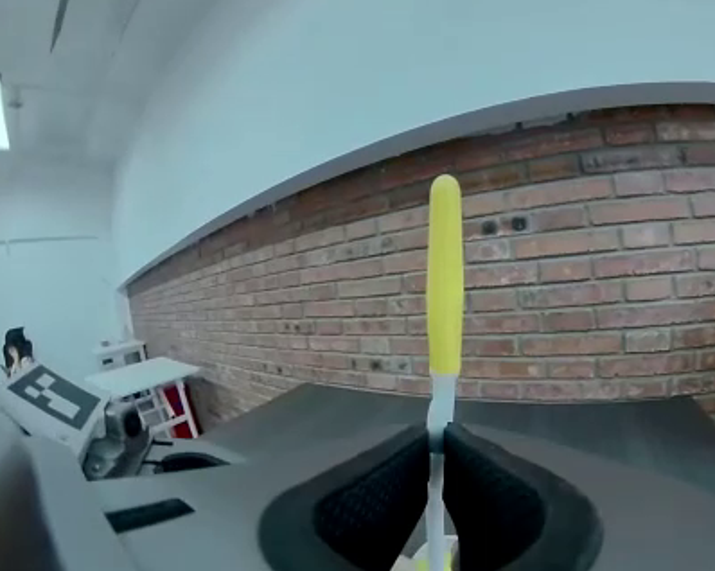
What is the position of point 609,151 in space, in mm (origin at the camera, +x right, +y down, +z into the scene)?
(512, -303, 377)

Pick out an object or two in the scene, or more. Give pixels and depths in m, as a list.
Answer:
- brush (444, 275): 0.106 m

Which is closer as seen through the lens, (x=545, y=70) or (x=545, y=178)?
(x=545, y=70)

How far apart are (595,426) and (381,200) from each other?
765 mm

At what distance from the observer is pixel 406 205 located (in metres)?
0.701

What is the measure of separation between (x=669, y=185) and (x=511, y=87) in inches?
15.88

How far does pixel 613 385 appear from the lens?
0.408 m

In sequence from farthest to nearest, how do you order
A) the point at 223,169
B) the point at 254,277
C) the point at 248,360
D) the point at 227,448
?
the point at 248,360 > the point at 254,277 > the point at 223,169 > the point at 227,448

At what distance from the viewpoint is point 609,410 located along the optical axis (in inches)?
15.08

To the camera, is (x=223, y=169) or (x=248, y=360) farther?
(x=248, y=360)

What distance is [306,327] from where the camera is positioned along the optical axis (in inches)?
39.10

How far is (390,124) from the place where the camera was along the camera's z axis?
0.557 meters

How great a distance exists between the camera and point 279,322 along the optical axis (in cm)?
108.9

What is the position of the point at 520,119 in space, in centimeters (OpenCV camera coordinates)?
(31.8, -36.1, 44.7)

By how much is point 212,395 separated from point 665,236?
2.192m

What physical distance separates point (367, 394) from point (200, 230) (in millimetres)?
1020

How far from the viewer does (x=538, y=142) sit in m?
0.476

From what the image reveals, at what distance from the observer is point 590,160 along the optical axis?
408 mm
